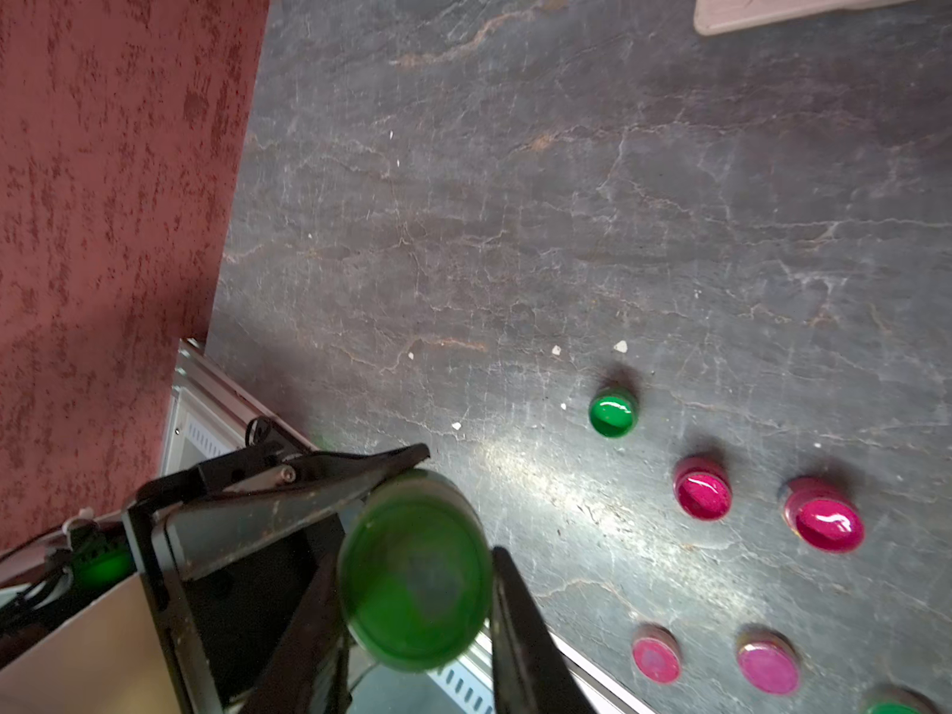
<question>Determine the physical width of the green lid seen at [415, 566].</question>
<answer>3.2 centimeters</answer>
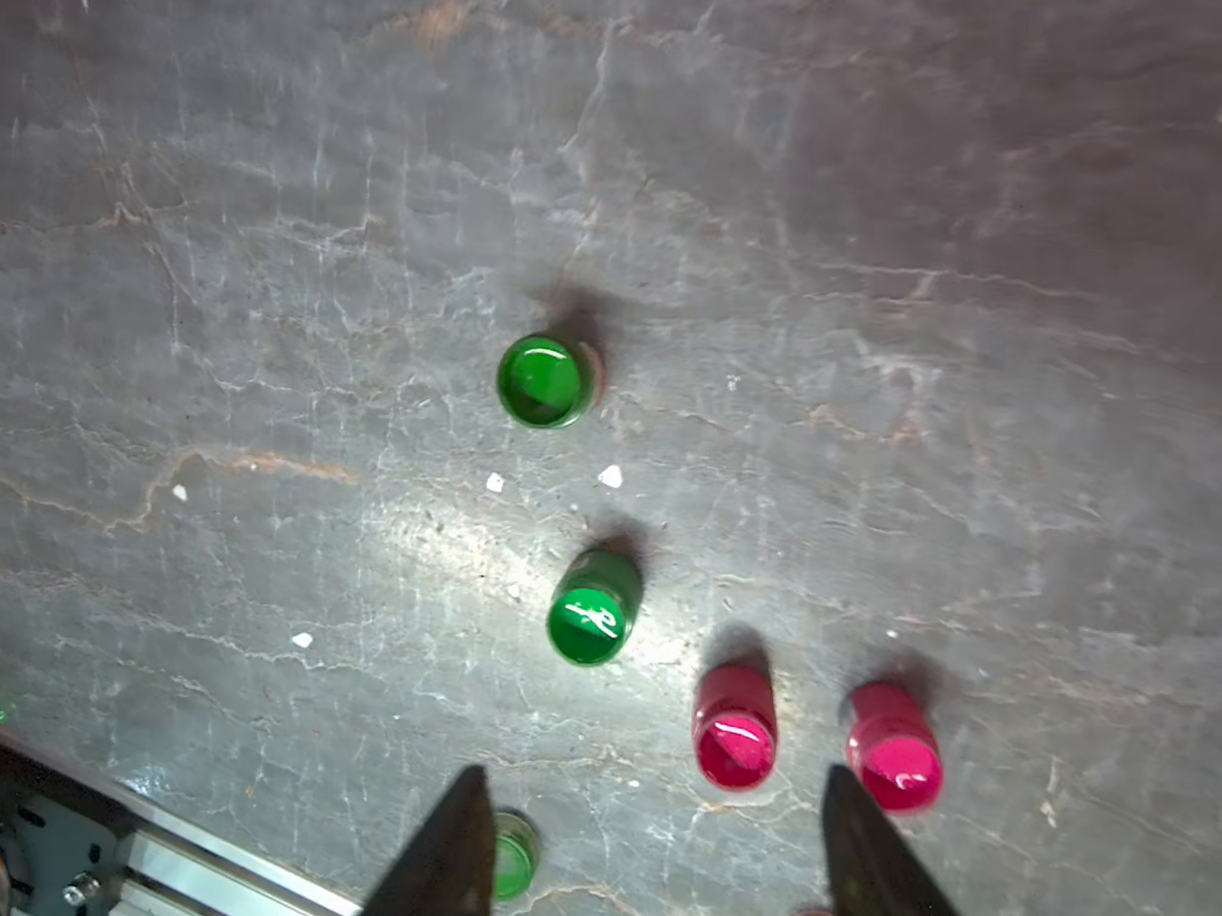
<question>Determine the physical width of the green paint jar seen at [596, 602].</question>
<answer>3.0 centimeters</answer>
